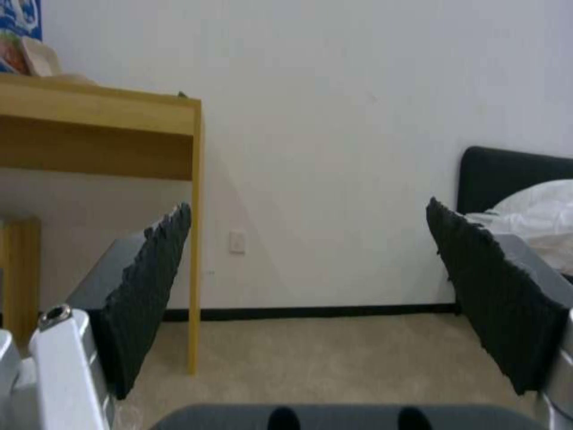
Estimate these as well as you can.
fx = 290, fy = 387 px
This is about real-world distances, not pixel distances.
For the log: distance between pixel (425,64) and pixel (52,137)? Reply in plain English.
They're about 6.3 feet apart.
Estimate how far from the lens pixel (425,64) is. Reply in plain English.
It's about 5.7 feet away.
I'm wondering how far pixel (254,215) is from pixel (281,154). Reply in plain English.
I'd say 0.9 feet.
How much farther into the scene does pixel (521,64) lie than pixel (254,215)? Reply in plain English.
Approximately 1.0 feet.
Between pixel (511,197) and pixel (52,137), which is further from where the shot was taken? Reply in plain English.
That's pixel (511,197).
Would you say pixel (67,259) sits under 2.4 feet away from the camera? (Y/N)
N
